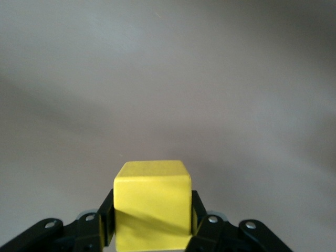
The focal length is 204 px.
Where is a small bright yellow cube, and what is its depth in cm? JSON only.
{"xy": [152, 205], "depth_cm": 13.6}
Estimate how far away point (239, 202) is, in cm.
39.4
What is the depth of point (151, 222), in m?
0.136
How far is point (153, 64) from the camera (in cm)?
35.1
